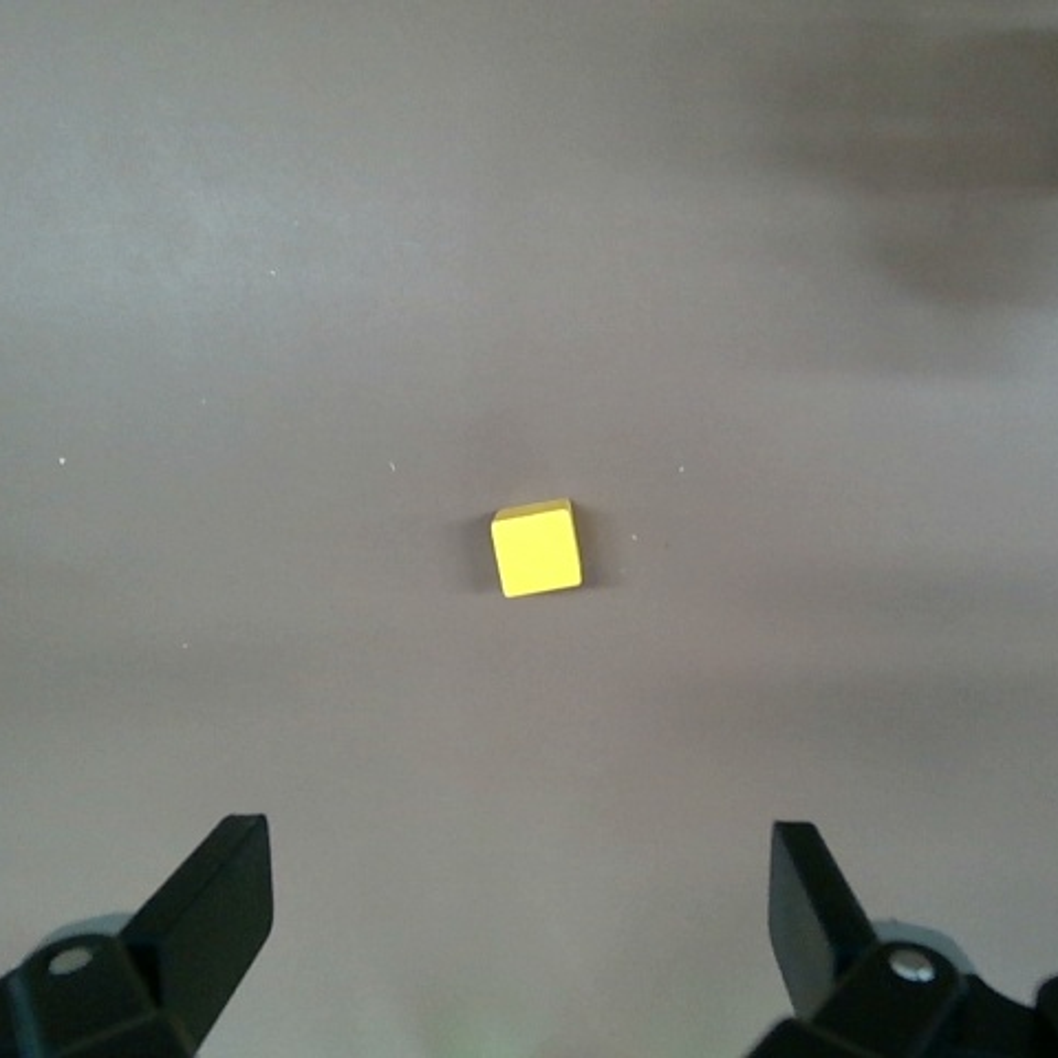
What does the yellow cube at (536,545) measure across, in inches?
The yellow cube at (536,545) measures 2.1 inches across.
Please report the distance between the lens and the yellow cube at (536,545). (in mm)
The range from the camera to the yellow cube at (536,545) is 530 millimetres.
